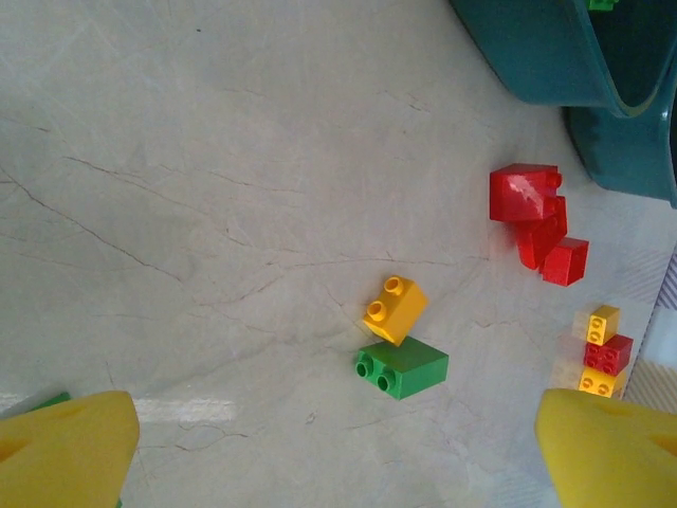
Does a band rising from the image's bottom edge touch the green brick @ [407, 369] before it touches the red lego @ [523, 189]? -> yes
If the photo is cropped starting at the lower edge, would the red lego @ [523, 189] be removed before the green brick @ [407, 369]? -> no
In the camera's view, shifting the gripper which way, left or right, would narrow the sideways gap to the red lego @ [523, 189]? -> right
